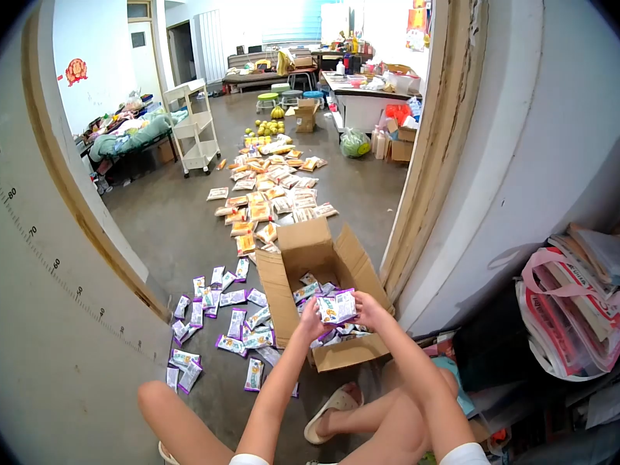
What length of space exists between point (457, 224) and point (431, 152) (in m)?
0.122

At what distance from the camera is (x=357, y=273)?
726mm

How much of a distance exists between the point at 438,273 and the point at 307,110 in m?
2.002

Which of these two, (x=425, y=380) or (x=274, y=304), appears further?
(x=274, y=304)

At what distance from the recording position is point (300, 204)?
1.259m

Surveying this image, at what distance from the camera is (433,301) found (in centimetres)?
41.4

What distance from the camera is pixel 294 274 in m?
0.924

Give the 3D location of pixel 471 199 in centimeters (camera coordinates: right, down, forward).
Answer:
(22.8, -5.0, 28.2)

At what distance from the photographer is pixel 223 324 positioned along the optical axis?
2.688ft

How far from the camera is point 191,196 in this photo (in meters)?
1.441

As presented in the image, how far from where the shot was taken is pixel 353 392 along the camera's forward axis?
61.4cm

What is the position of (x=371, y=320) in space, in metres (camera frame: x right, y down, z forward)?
(0.132, 0.190, 0.479)

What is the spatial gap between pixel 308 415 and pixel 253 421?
42.7cm

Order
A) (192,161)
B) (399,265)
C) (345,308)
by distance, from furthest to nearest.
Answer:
(192,161) → (345,308) → (399,265)

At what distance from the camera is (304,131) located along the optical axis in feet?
6.667

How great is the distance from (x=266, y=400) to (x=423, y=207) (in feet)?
1.407

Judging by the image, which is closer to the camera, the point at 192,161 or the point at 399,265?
the point at 399,265

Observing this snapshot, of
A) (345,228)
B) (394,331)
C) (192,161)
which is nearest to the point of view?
(394,331)

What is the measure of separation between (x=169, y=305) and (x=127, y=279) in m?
0.318

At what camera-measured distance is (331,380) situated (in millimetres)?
727

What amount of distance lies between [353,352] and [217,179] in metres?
1.428

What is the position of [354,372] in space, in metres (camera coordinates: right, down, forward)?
(0.153, 0.488, 0.721)

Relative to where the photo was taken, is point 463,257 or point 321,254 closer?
point 463,257
